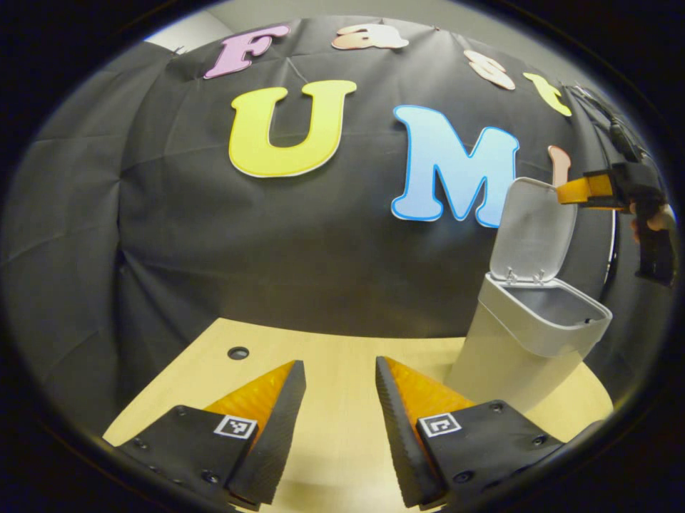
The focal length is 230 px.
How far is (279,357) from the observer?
504mm

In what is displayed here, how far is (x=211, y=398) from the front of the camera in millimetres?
326

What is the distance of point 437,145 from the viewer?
46.2 centimetres

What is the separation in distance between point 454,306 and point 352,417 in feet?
1.352

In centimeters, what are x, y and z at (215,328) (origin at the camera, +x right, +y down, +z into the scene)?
(-38.5, 24.4, 58.5)

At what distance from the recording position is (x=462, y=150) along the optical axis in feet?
1.506

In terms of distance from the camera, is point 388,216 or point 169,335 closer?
point 388,216

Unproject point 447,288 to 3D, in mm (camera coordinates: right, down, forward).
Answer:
(270, 93, 541)

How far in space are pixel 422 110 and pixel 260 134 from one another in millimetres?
420

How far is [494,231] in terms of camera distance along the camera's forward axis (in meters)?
0.495

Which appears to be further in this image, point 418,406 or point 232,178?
point 232,178

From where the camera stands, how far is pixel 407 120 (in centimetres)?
45.4

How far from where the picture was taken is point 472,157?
0.461m

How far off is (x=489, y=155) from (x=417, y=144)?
20.8 centimetres

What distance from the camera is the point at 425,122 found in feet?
1.479

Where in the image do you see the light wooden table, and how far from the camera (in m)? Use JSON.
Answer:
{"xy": [338, 356], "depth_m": 0.527}

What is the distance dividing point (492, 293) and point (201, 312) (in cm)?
78.0

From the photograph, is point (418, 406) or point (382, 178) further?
point (382, 178)

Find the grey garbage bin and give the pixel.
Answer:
(517, 341)
